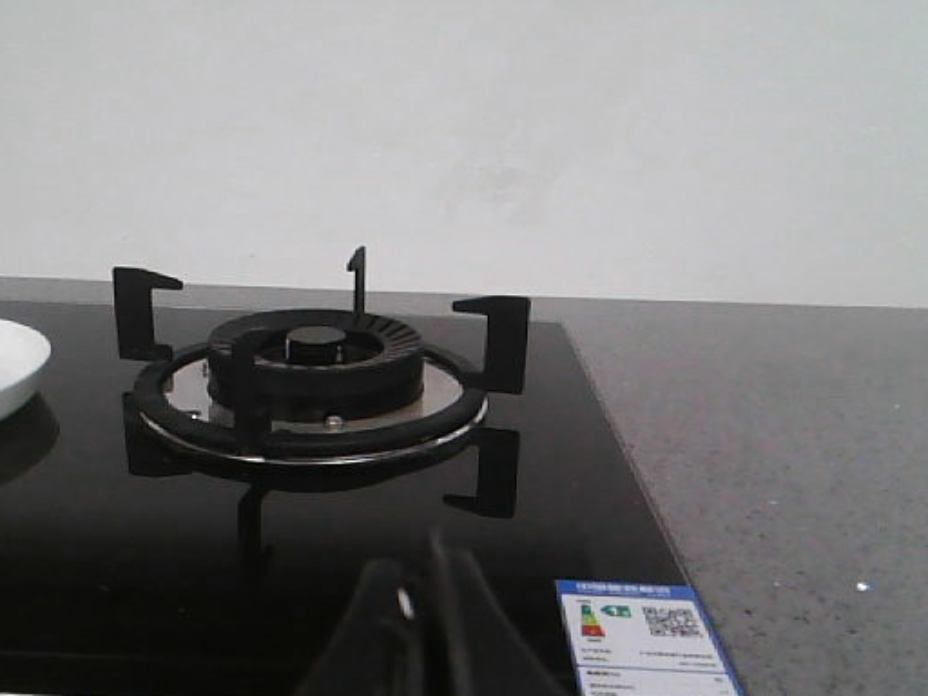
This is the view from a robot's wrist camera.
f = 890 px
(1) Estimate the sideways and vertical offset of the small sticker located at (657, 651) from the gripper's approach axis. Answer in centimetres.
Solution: right by 7.1 centimeters and down by 9.8 centimeters
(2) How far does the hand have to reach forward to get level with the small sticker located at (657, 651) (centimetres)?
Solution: 12.4 centimeters
